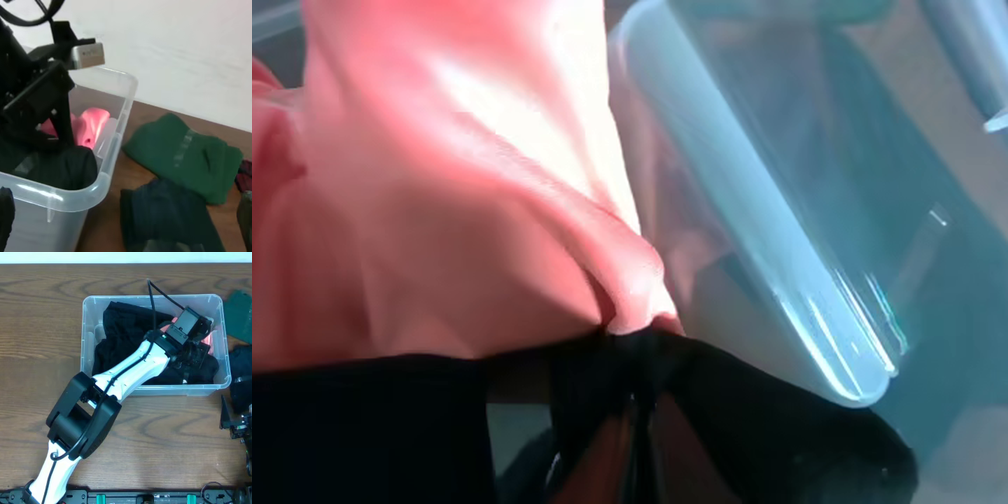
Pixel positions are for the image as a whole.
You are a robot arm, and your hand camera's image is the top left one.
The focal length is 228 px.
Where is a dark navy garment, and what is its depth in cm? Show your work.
Position in the image: (173, 209)
Edges: (120, 213), (209, 215)
Span in pixels = sqrt((209 - 120)**2 + (215 - 213)**2) = 89 px
Actual span ~ 11.0 cm
Distance = focal length * actual span / span in pixels = 228 * 11.0 / 89 = 28.2 cm
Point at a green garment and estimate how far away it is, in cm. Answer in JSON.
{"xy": [184, 154], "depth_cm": 36.1}
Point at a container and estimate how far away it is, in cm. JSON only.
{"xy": [106, 174], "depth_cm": 16.0}
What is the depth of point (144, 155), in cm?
37.9
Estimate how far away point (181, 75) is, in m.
0.567
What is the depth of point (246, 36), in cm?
50.6
